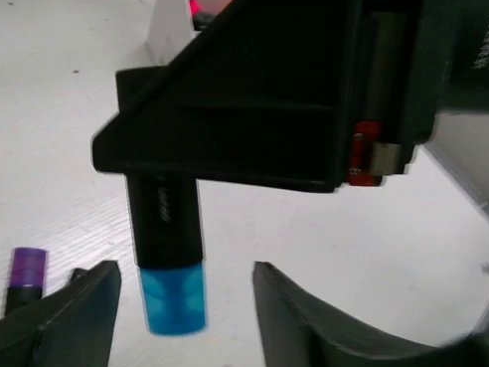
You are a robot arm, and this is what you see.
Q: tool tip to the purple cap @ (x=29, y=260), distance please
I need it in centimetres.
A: 19.7 centimetres
